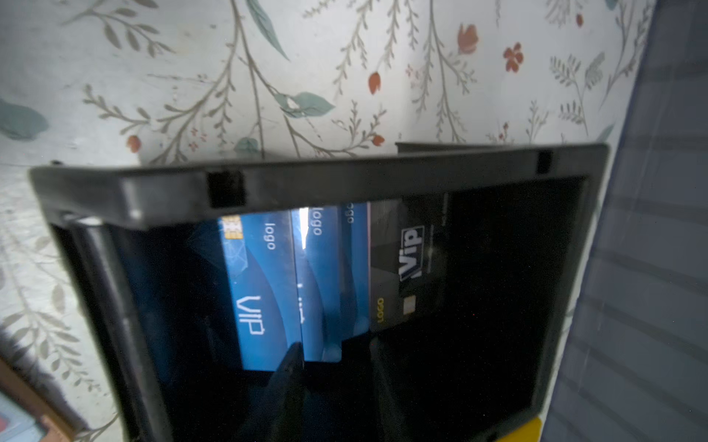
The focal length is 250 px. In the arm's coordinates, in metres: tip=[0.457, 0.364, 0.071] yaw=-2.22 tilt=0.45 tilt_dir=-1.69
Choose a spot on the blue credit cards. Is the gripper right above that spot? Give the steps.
Blue credit cards: pixel (260, 291)
Spot straight below the gripper: (322, 314)
Error right in the picture ≈ -0.027 m
Error up in the picture ≈ 0.016 m
Picture right, in the arm's axes = (cos(yaw), sin(yaw)) = (cos(-2.22), sin(-2.22)) = (-0.605, -0.797)
Picture up, in the arm's axes = (-sin(yaw), cos(yaw)) = (0.797, -0.605)
Move = error right × picture right + error up × picture up = -0.027 × (-0.605, -0.797) + 0.016 × (0.797, -0.605) = (0.029, 0.012) m
Goal = tip + move = (0.457, 0.364) + (0.029, 0.012) = (0.486, 0.376) m
Distance to move = √(0.029² + 0.012²) = 0.031 m
Lined up (within 0.02 m)? 0.031 ≥ 0.02, so no
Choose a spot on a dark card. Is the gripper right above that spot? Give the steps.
Dark card: pixel (409, 263)
Spot straight below the gripper: (322, 314)
Error right in the picture ≈ 0.053 m
Error up in the picture ≈ 0.014 m
Picture right, in the arm's axes = (cos(yaw), sin(yaw)) = (cos(-2.22), sin(-2.22)) = (-0.605, -0.797)
Picture up, in the arm's axes = (-sin(yaw), cos(yaw)) = (0.797, -0.605)
Move = error right × picture right + error up × picture up = 0.053 × (-0.605, -0.797) + 0.014 × (0.797, -0.605) = (-0.021, -0.051) m
Goal = tip + move = (0.457, 0.364) + (-0.021, -0.051) = (0.436, 0.313) m
Distance to move = √((-0.021)² + (-0.051)²) = 0.055 m
Lined up (within 0.02 m)? 0.055 ≥ 0.02, so no
